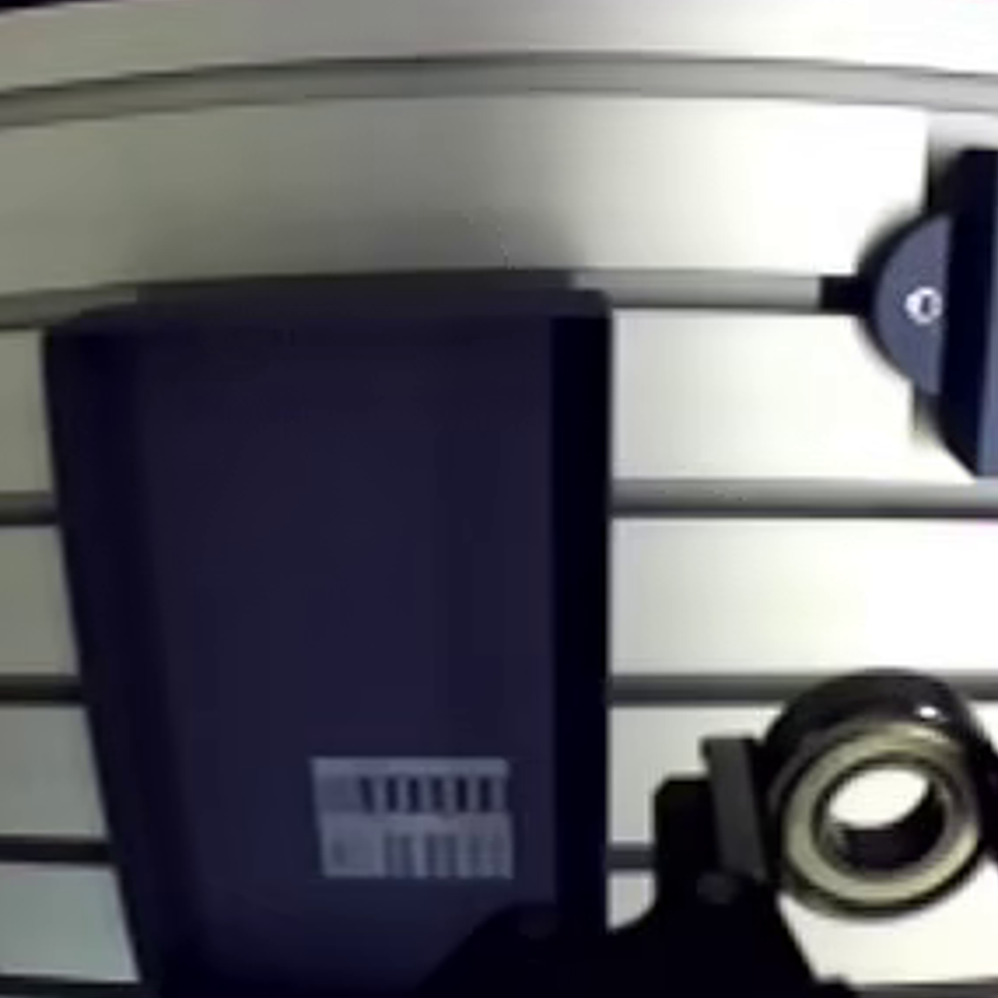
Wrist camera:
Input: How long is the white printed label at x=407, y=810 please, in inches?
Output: 2.0
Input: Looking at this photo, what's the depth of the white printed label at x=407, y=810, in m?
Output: 0.342
